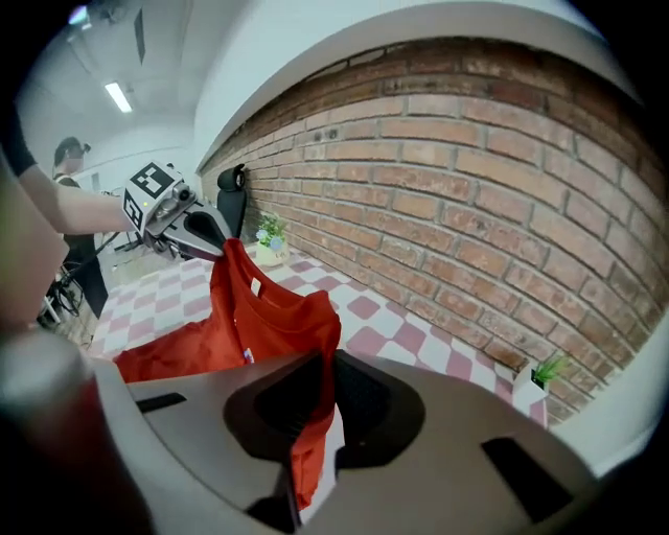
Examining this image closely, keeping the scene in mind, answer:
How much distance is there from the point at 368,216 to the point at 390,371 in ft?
1.332

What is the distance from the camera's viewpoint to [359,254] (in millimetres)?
478

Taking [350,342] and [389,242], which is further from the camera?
[389,242]

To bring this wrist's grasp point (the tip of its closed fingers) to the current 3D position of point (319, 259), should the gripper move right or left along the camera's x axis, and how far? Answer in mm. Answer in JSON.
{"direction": "left", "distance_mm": 40}

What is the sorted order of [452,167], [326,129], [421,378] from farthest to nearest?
1. [326,129]
2. [452,167]
3. [421,378]

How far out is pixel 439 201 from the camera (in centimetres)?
28.2

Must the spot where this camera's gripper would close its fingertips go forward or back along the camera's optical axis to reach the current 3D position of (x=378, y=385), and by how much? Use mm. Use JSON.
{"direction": "back", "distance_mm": 43}

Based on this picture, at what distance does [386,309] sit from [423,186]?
0.320m

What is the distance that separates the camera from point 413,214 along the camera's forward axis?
331 mm

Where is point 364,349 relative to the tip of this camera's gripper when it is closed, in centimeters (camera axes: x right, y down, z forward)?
(7.5, 10.7, 19.5)

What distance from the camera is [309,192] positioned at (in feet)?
1.776

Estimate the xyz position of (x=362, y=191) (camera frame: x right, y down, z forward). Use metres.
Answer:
(0.086, -0.222, 0.402)

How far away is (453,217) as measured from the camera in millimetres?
273

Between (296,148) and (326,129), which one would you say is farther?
(296,148)

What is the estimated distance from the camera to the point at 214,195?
1.764 m

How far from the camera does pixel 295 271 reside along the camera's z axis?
540mm

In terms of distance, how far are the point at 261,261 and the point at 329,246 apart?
0.254 metres

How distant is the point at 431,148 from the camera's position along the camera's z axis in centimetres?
25.0

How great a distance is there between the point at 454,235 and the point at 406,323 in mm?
239

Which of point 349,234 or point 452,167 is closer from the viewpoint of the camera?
point 452,167

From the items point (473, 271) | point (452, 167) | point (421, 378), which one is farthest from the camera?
point (473, 271)

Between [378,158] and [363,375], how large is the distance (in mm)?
442

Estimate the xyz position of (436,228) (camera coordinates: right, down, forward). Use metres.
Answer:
(0.234, -0.097, 0.306)

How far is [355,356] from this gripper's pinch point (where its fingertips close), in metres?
0.026

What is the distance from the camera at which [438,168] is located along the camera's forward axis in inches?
10.15

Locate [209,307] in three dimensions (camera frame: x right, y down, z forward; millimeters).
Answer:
(-316, 93, 345)

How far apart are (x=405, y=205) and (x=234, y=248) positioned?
36.2cm
